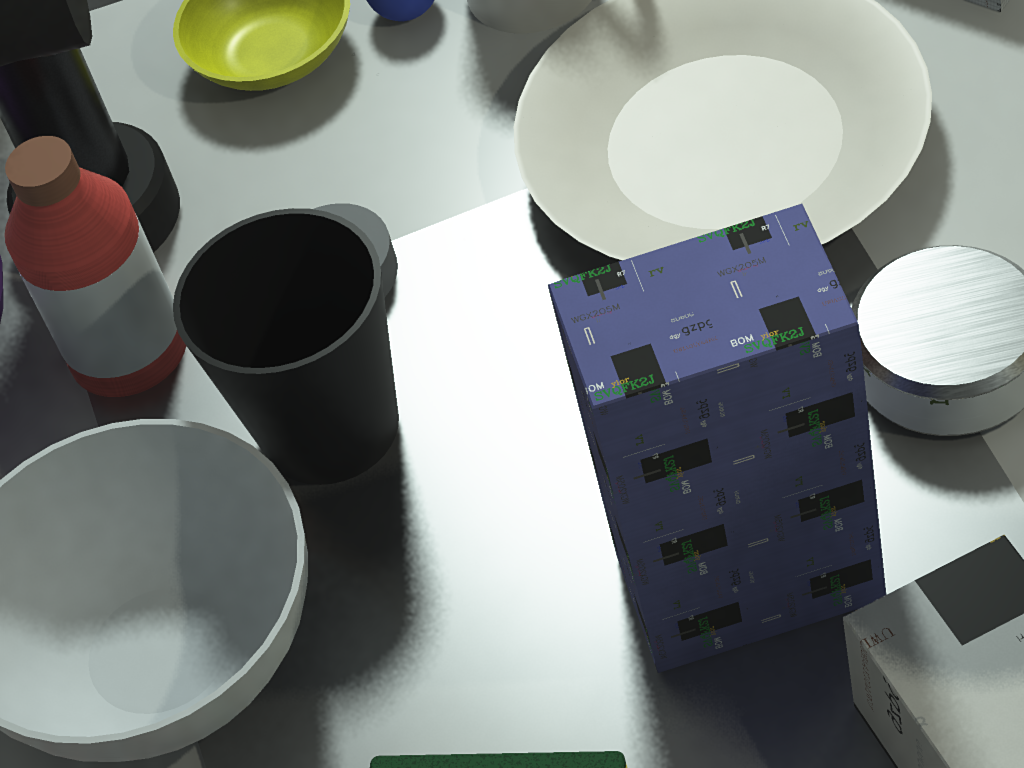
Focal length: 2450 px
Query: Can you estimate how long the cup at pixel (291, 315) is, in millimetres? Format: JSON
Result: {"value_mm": 123}
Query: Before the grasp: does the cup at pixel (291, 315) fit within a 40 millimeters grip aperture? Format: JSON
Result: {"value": false}
